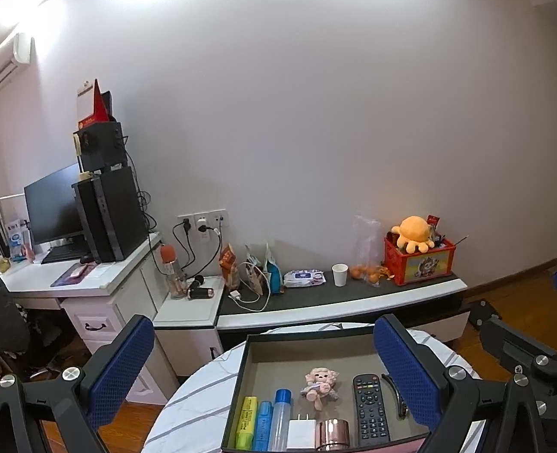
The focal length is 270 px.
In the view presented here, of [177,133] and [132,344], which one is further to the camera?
[177,133]

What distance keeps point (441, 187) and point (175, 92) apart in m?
1.43

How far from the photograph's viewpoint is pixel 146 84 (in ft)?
3.43

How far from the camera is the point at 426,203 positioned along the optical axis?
4.113ft

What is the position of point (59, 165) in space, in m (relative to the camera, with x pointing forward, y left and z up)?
(1.131, 1.266, 0.379)

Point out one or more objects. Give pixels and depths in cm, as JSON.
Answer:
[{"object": "black remote", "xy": [370, 407], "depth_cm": 31.4}, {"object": "yellow highlighter", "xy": [247, 421], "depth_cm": 31.8}, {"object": "copper cup", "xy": [333, 432], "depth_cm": 26.3}, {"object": "white desk", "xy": [82, 283], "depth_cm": 79.5}, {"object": "white charger", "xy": [301, 432], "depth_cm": 28.5}, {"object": "pink doll", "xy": [320, 385], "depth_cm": 33.3}]

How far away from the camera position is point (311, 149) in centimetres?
117.3

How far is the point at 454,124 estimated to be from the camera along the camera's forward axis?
112.8 centimetres

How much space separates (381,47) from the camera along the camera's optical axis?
102.0 centimetres

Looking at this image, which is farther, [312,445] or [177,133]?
[177,133]

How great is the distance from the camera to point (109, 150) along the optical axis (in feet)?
3.07

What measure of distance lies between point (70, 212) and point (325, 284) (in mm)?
1353

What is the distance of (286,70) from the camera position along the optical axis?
106.1 cm

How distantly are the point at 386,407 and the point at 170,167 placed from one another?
4.075 feet

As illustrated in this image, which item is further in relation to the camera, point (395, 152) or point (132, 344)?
point (395, 152)

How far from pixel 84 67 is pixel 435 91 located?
1886 mm

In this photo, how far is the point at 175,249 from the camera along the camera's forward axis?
1.29 meters

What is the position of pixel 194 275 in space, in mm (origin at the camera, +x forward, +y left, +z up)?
(1323, 436, -253)
